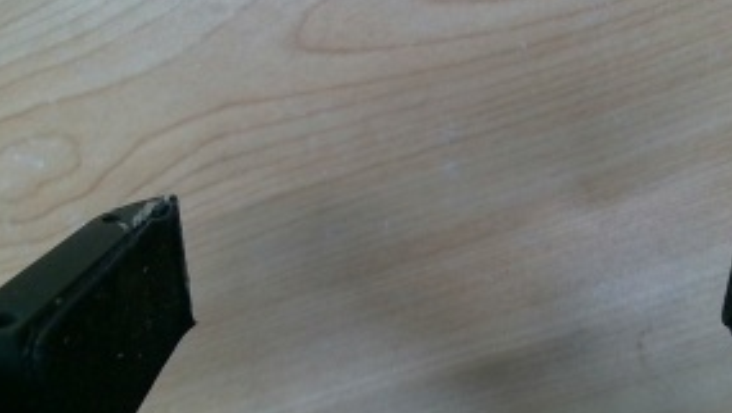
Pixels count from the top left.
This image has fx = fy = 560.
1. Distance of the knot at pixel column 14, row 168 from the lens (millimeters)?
129 millimeters.
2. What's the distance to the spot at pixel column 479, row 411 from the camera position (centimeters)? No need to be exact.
Roughly 13 centimeters.
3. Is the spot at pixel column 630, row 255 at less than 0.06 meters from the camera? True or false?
False.
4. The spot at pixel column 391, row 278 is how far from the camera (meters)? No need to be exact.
Depth: 0.13 meters.
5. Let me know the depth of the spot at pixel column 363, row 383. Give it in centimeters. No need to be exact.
The camera is 13 centimeters from the spot at pixel column 363, row 383.
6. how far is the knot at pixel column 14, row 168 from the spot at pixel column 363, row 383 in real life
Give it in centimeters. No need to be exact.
Looks like 9 centimeters.
